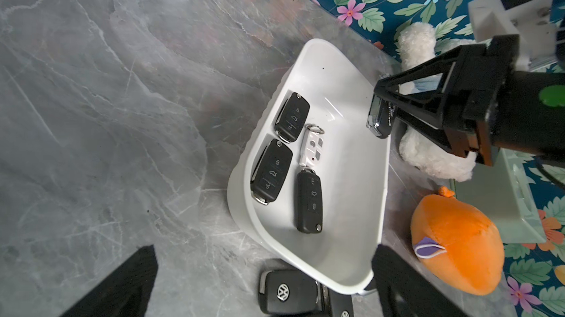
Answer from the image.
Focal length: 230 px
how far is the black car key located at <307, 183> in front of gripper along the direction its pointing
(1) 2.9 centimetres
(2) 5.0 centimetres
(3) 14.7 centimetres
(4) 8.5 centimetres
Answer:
(3)
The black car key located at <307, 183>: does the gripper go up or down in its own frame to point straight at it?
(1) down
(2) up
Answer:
(1)
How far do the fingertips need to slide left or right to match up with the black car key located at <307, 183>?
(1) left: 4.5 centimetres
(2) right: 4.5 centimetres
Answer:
(2)
